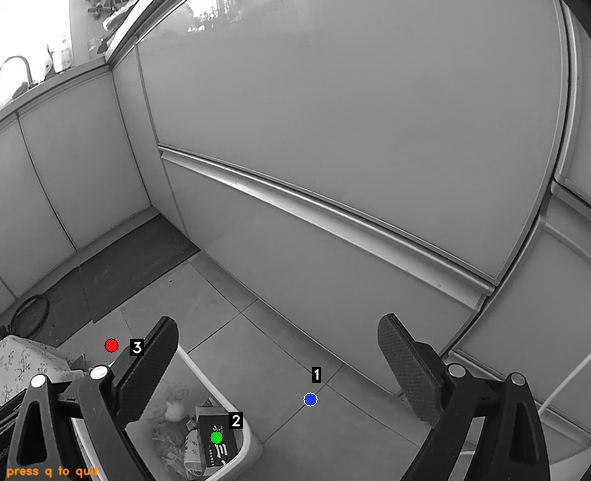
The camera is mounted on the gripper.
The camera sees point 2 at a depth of 12.0 in.
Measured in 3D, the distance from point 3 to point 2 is 19.3 in.
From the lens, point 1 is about 18.6 in away.
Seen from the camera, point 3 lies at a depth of 22.0 in.
